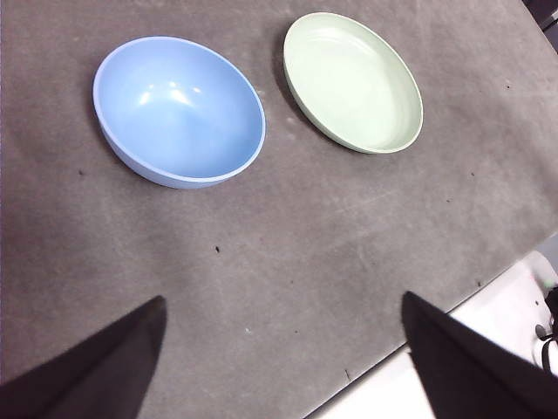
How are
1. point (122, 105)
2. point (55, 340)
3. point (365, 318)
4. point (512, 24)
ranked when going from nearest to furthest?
point (55, 340)
point (122, 105)
point (365, 318)
point (512, 24)

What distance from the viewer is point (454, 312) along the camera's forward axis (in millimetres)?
436

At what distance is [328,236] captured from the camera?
399mm

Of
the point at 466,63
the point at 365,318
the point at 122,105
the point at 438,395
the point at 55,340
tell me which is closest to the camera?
the point at 438,395

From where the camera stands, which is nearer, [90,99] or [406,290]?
[90,99]

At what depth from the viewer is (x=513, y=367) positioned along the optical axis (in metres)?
0.079

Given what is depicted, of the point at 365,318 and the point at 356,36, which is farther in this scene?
the point at 356,36

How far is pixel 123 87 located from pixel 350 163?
24.9 cm

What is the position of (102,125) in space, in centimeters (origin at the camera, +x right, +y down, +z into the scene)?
(-12.8, -5.9, 27.8)

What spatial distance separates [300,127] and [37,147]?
0.251 m

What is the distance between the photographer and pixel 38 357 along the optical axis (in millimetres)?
256

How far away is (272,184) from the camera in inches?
15.49

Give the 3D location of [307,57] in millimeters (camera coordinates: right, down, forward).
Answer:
(27, -186, 484)

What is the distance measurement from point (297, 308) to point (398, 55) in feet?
1.246

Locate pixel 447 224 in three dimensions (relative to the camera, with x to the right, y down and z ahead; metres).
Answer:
(0.199, 0.018, 0.489)

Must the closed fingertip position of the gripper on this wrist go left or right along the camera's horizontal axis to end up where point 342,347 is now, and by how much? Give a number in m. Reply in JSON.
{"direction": "right", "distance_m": 0.050}

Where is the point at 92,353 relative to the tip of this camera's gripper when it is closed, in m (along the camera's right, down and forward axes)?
(-0.043, 0.002, -0.036)

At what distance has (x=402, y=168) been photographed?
0.491m

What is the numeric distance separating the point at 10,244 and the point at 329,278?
25.7cm

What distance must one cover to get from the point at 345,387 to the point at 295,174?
8.13 inches

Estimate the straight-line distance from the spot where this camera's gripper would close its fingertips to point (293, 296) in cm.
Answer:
23.7

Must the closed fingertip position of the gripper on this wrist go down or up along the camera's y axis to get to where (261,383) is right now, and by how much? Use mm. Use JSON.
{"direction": "down", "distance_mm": 107}

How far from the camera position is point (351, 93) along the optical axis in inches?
19.65

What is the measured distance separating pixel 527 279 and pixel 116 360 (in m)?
0.554

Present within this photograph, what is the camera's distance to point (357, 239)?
415 millimetres

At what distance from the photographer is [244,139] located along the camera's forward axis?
14.02 inches
